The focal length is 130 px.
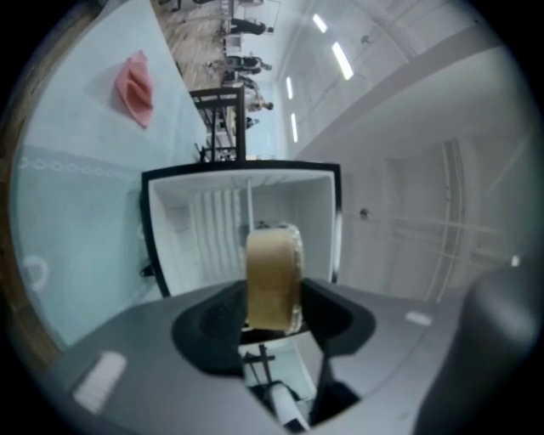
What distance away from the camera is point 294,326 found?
0.09m

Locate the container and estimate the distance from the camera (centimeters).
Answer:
[272,276], 9.7 centimeters

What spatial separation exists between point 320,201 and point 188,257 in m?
0.41

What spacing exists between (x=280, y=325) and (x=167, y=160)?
1.595ft

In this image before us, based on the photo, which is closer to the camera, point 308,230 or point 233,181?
point 233,181

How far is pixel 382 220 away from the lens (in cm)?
178.6

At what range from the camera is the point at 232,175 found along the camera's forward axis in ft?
0.78

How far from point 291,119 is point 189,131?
4.28 meters

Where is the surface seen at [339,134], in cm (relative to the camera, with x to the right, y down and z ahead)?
(85.5, -107.0, 137.4)

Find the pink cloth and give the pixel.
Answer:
(137,86)

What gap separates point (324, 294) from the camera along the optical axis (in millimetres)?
66

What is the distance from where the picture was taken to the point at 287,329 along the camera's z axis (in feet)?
0.30

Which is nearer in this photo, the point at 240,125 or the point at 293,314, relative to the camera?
the point at 293,314

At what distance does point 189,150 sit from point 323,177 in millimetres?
554

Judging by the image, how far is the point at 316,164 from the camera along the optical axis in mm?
267

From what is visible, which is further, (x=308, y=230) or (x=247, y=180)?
(x=308, y=230)

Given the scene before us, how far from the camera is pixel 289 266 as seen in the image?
9.8cm

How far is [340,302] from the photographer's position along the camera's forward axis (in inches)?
2.12

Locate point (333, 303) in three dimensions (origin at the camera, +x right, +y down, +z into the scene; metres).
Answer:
(0.032, 0.046, 0.056)
